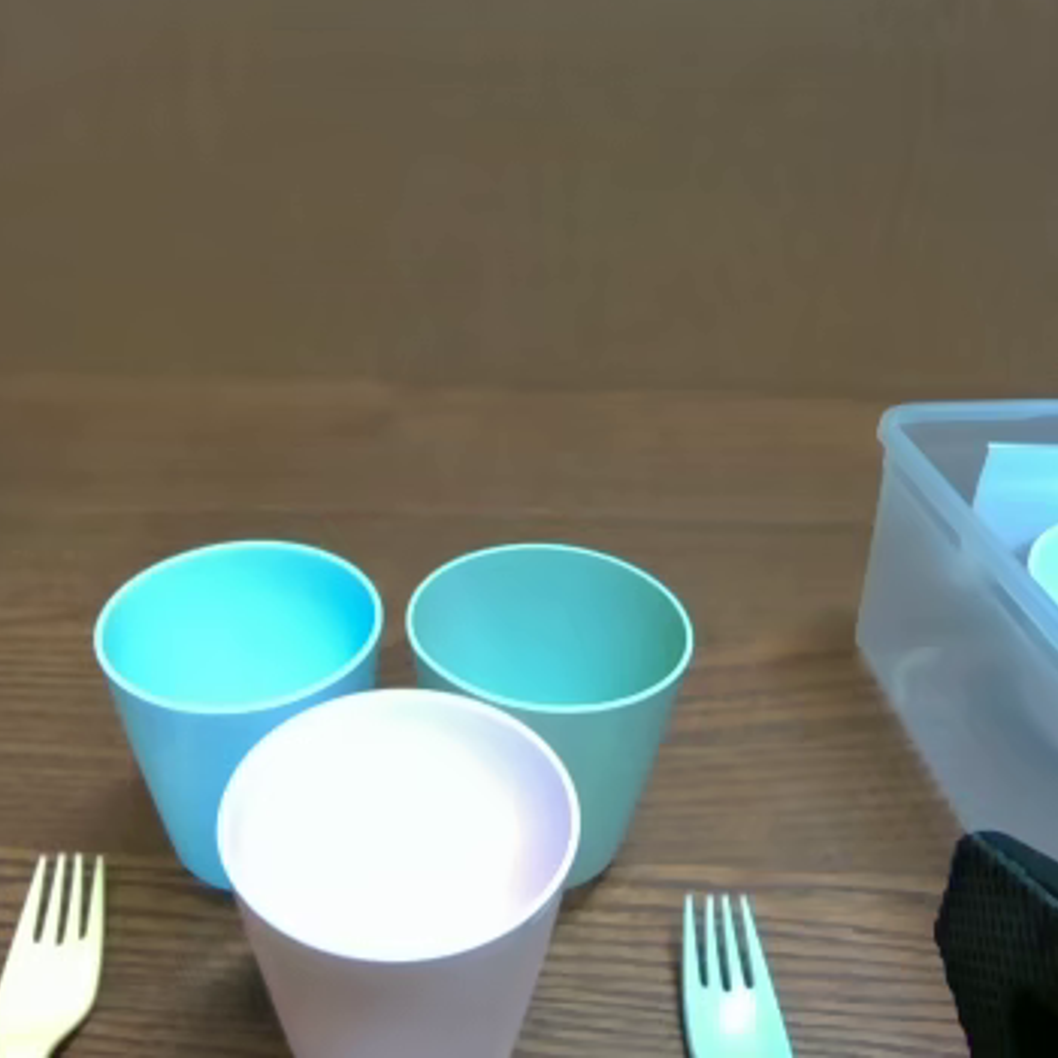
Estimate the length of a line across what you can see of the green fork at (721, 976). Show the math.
True size ≈ 2.3 cm
Edges: (684, 979), (769, 974)
Size in pixels = √((769 - 684)² + (979 - 974)²) = 85 px
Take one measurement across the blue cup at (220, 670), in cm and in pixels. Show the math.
True size ≈ 7.8 cm
Edges: (146, 774), (308, 548)
Size in pixels = √((308 - 146)² + (774 - 548)²) = 278 px
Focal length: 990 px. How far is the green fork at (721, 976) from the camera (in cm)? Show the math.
Depth = focal length · true size / size in pixels = 990 · 2.3 / 85 = 26.8 cm
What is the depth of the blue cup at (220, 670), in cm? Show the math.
Depth = focal length · true size / size in pixels = 990 · 7.8 / 278 = 27.8 cm
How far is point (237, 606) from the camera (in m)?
0.300
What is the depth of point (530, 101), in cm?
52.7
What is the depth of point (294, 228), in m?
0.565
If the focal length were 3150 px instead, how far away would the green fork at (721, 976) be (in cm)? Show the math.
Depth = focal length · true size / size in pixels = 3150 · 2.3 / 85 = 85.2 cm
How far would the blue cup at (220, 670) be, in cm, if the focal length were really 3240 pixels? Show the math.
Depth = focal length · true size / size in pixels = 3240 · 7.8 / 278 = 90.9 cm
